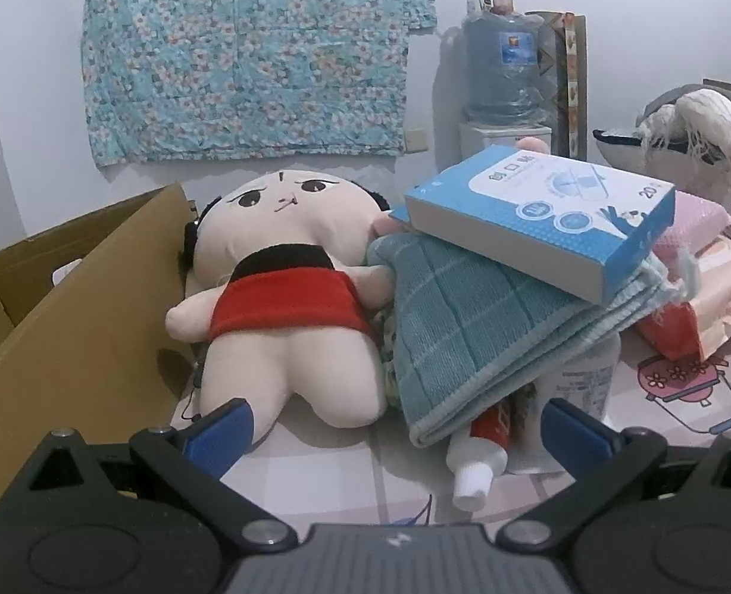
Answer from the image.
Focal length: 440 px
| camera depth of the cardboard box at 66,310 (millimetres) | 216 |
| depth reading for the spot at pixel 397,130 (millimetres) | 1525 |
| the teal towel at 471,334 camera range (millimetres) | 220 |
